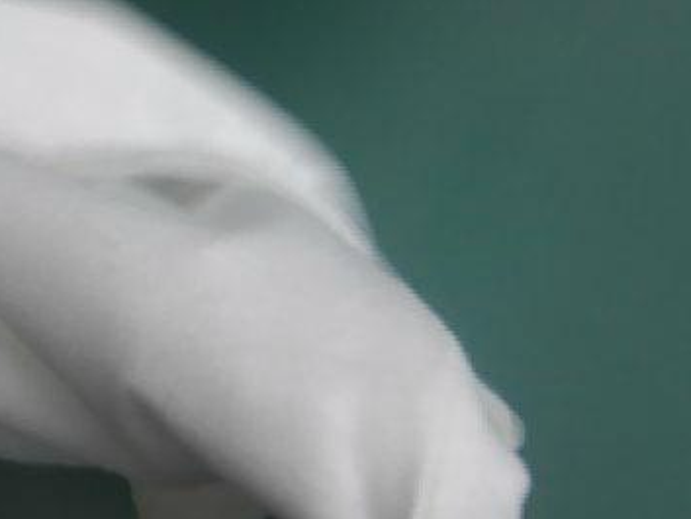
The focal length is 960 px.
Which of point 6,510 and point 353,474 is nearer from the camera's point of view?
point 353,474

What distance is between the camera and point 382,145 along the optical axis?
17.74 inches

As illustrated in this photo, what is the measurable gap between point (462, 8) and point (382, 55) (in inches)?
1.92

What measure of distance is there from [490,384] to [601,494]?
0.068 metres

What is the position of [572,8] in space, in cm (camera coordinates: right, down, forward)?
(11.3, -12.5, 48.2)

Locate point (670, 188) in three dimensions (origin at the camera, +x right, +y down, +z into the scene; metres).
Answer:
(0.157, -0.034, 0.466)

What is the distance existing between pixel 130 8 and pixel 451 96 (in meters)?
0.154

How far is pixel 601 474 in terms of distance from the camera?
1.404ft

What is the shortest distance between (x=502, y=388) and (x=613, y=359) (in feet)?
0.182

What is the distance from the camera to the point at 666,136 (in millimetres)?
473

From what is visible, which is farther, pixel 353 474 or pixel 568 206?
pixel 568 206

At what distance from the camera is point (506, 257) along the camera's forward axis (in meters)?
0.447

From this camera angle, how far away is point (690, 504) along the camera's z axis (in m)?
0.429

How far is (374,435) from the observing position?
0.106 meters

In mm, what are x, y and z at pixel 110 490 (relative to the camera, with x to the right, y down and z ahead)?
(-95, 94, 394)

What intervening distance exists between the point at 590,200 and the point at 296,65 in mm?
153

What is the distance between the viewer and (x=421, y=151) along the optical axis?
45.3 cm

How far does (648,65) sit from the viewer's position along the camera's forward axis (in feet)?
1.577

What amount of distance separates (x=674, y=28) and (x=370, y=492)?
1.453ft

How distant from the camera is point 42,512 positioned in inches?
15.40
